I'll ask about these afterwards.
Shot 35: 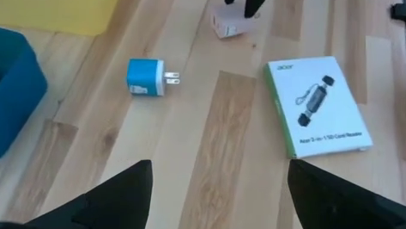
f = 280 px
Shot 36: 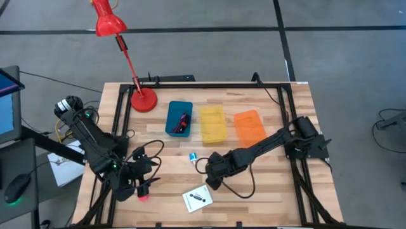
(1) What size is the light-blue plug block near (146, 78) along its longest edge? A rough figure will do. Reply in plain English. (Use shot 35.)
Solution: 2 inches end to end.
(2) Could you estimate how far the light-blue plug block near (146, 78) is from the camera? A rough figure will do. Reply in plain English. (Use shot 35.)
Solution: I'd say 12 inches.
